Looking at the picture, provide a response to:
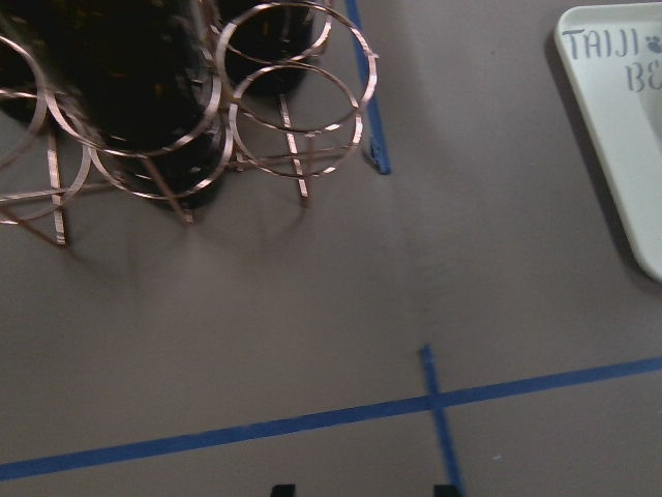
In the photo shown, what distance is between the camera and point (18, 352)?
0.309 meters

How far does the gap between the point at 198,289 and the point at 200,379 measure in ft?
0.200

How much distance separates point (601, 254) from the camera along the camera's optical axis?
38.3cm

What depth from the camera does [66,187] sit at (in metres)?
0.338

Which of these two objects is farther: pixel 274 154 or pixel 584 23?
pixel 584 23

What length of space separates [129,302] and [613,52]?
0.466m

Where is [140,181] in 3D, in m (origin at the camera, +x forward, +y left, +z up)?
(0.306, 0.122, 0.044)

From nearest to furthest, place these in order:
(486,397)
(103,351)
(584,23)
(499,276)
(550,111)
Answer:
(103,351) → (486,397) → (499,276) → (550,111) → (584,23)

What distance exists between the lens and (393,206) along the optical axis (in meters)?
0.371

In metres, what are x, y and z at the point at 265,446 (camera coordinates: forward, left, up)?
(0.314, 0.043, -0.128)

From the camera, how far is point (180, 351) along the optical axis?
12.69 inches

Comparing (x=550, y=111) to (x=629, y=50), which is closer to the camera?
(x=550, y=111)

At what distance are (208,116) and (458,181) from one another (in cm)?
20.6

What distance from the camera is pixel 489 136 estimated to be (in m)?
0.398

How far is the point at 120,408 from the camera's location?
0.309m

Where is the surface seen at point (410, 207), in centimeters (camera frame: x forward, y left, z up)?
(37.2, -6.1, 3.3)

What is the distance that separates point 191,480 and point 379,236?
0.208 m

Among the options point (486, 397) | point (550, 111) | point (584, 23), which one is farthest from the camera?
point (584, 23)

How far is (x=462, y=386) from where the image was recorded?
13.45 inches

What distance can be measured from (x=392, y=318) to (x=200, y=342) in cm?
13.6

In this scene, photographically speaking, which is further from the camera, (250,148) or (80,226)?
(250,148)

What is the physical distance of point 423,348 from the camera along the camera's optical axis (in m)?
0.345

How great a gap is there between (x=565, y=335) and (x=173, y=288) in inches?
11.40
